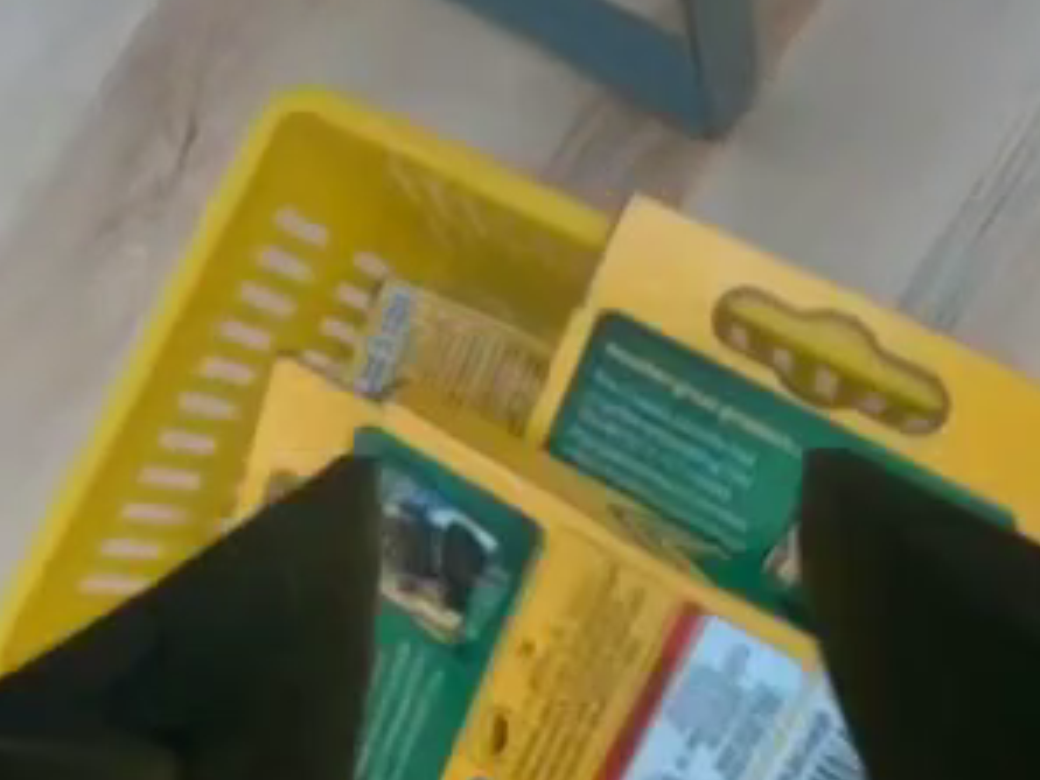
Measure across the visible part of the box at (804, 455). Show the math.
Actual size ≈ 4.4 cm
Edge pixels: (737, 593), (877, 307)
Size in the image = √((877 - 737)² + (593 - 307)²) = 318 px
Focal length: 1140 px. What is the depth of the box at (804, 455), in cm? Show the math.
Distance from the camera = focal length · actual size / size in the image = 1140 · 4.4 / 318 = 15.8 cm
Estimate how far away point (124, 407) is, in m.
0.183
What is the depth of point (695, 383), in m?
0.160
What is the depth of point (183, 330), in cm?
18.6
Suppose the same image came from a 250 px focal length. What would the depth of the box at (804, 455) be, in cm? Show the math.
Distance from the camera = focal length · actual size / size in the image = 250 · 4.4 / 318 = 3.5 cm
